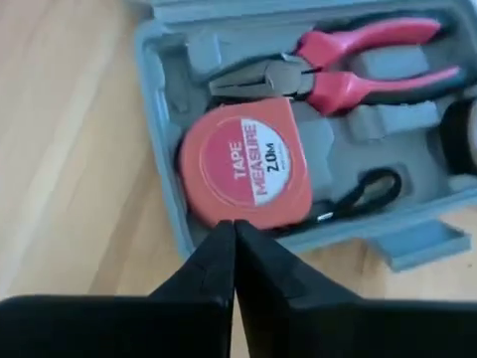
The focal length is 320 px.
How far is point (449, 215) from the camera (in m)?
0.183
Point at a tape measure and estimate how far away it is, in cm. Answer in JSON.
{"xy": [243, 162], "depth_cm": 14.2}
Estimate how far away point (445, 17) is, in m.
0.196
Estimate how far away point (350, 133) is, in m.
0.173
